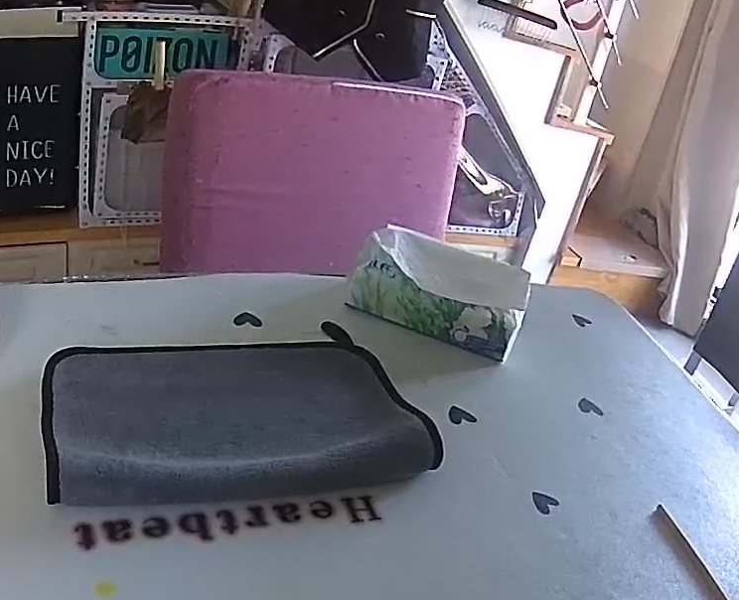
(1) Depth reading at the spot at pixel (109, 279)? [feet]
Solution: 6.5
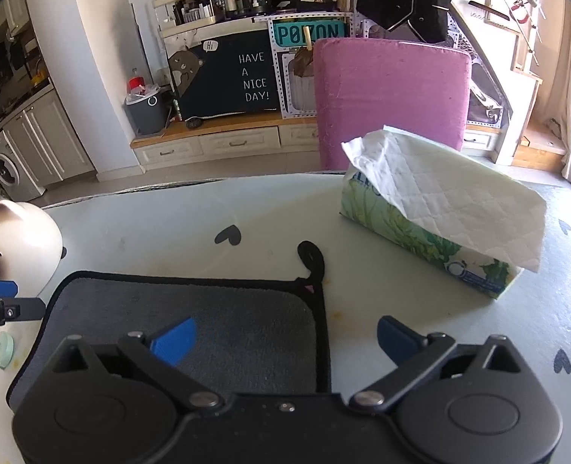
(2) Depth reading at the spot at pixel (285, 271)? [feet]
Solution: 0.8
